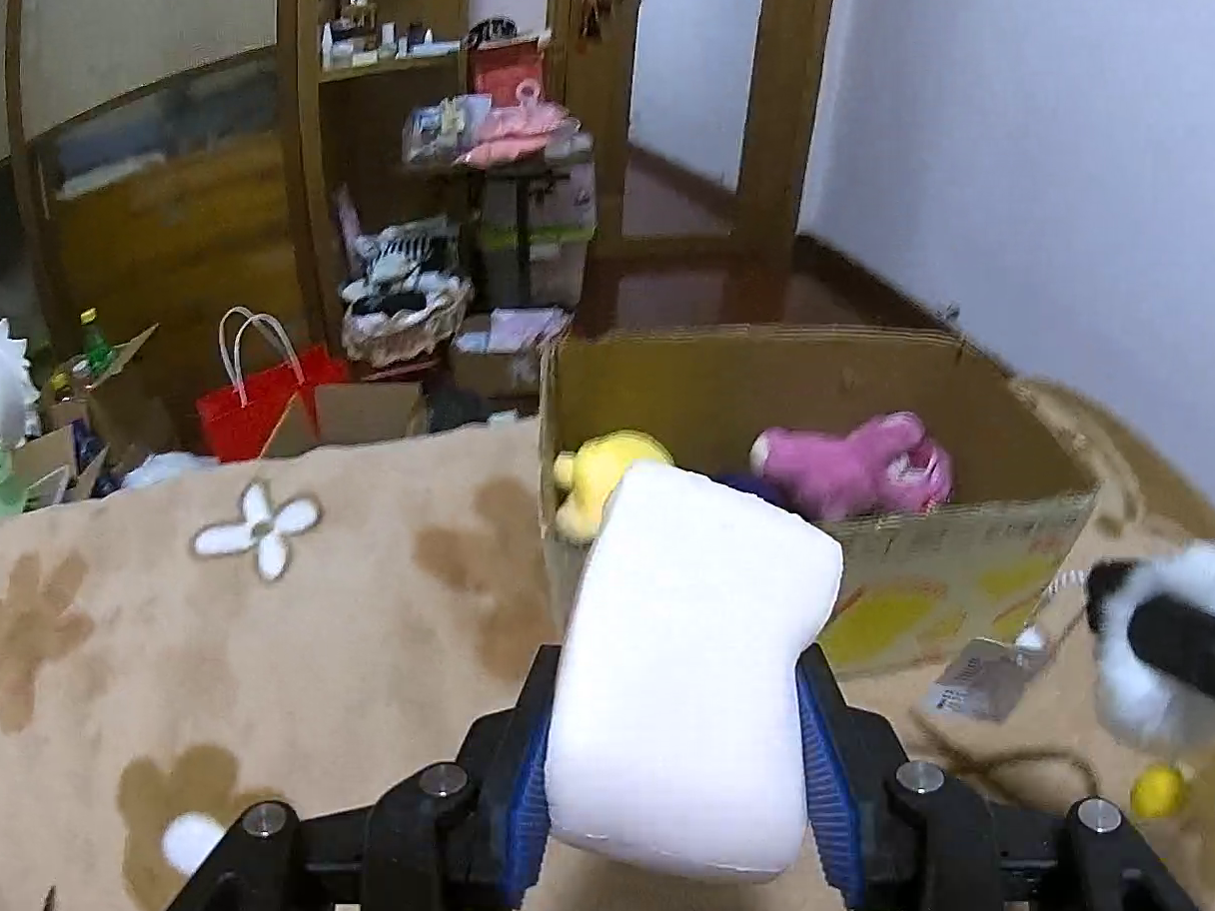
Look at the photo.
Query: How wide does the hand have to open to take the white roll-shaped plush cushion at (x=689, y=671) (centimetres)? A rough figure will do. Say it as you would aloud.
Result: Four centimetres.
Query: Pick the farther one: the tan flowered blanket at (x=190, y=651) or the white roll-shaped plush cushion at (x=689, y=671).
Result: The tan flowered blanket.
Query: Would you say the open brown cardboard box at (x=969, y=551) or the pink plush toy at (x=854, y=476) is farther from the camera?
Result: The pink plush toy.
